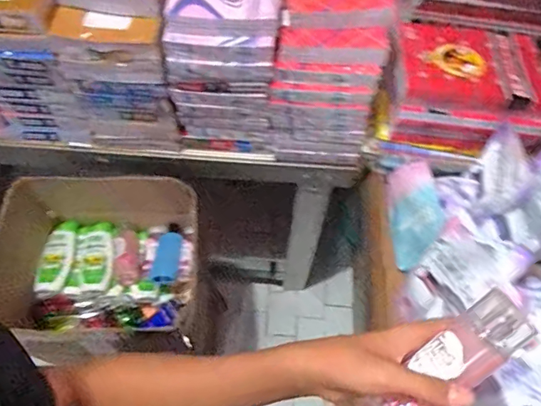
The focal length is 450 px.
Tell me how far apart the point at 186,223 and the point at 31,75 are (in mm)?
445

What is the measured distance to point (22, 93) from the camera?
2.566 feet

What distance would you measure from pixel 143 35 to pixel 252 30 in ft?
0.524

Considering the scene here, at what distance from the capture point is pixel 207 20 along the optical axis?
0.643m

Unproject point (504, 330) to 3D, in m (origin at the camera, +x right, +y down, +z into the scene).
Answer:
(0.178, 0.097, 0.344)

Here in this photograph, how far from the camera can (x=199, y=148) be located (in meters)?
0.865

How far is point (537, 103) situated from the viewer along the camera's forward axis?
736 millimetres

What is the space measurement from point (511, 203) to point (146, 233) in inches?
29.30

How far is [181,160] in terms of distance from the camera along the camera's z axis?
35.12 inches

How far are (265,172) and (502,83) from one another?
1.481 ft

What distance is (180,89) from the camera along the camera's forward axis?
0.734 metres

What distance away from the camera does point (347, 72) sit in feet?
2.300

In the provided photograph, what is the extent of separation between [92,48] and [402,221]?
56.6 centimetres

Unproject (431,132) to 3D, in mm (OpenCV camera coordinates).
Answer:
(282, -123, 789)

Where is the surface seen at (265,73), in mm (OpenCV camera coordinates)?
(-8, -200, 700)

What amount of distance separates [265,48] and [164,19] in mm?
148

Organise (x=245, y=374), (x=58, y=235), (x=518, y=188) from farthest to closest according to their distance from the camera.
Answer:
1. (x=58, y=235)
2. (x=518, y=188)
3. (x=245, y=374)

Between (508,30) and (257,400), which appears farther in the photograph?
(508,30)

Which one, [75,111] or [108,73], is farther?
[75,111]

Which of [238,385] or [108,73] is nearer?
[238,385]

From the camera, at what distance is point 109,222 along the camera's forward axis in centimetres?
101.8

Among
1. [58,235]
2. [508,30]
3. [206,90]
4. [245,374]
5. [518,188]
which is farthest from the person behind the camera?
[58,235]

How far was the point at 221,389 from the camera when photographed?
40.0 centimetres
